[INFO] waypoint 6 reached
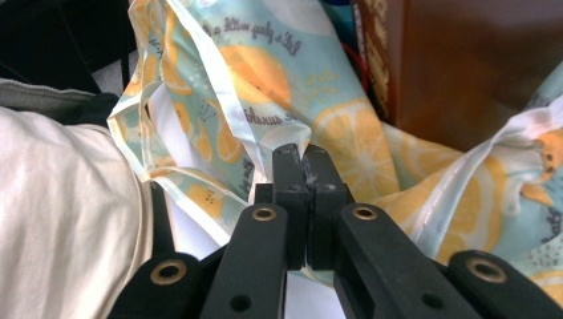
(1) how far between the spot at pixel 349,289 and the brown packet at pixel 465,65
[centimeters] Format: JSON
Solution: {"value_cm": 7.1}
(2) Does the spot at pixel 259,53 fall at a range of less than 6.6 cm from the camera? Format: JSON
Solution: {"value": false}
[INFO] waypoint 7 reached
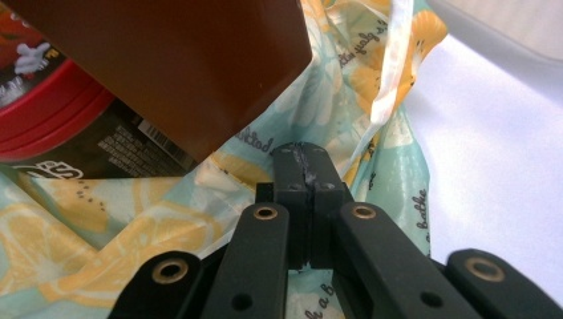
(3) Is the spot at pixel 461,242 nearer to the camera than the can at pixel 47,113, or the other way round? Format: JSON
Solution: {"value": "can at pixel 47,113"}
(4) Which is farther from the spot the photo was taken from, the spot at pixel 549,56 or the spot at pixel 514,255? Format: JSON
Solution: {"value": "spot at pixel 549,56"}
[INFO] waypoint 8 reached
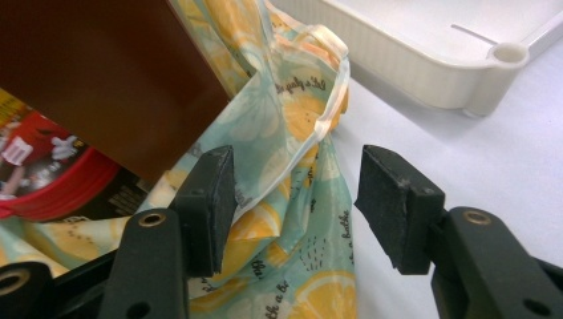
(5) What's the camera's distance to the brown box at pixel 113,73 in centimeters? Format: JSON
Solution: {"value_cm": 8.2}
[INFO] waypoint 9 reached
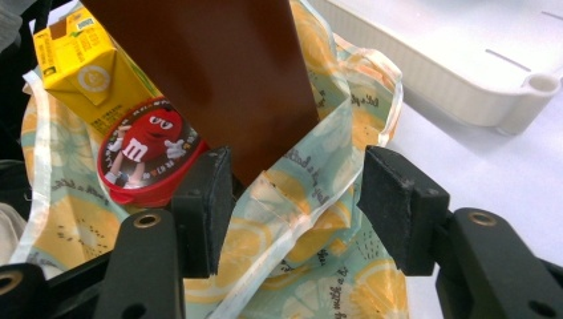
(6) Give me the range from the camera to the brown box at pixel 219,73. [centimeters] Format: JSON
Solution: {"value_cm": 9.6}
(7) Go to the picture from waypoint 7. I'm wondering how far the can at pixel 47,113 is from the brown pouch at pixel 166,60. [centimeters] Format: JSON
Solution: {"value_cm": 3.8}
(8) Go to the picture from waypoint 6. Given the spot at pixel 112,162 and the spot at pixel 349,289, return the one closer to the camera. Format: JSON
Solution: {"value": "spot at pixel 349,289"}
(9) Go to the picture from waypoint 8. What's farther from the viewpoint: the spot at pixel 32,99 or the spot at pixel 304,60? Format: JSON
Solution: {"value": "spot at pixel 304,60"}
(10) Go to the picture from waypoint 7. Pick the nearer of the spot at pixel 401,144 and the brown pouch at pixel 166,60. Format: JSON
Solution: {"value": "brown pouch at pixel 166,60"}
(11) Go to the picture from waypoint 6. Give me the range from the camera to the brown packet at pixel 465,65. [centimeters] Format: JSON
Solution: {"value_cm": 8.3}
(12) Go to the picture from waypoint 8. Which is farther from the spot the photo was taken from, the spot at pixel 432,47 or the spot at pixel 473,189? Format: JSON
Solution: {"value": "spot at pixel 432,47"}
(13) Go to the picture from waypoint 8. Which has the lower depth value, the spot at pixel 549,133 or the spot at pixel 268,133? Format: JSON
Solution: {"value": "spot at pixel 268,133"}
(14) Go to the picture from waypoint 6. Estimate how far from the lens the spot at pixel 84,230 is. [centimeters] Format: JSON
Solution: {"value_cm": 19.9}
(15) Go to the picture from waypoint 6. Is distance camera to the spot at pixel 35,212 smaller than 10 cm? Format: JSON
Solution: {"value": false}
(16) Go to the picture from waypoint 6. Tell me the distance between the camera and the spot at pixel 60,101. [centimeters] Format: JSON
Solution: {"value_cm": 32.9}
